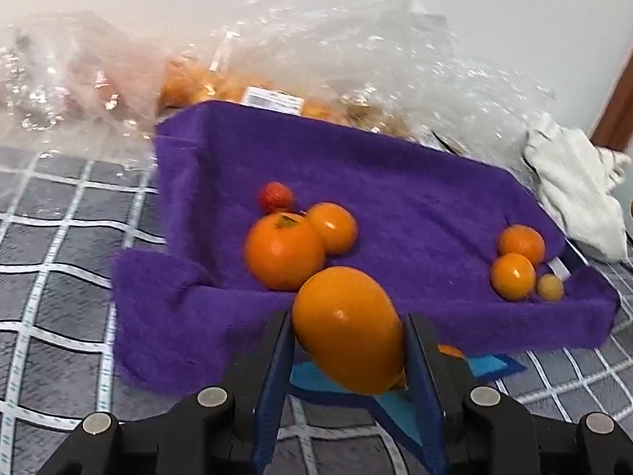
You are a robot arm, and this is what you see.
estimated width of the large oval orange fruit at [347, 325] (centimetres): 3
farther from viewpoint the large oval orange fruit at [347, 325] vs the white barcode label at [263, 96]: white barcode label
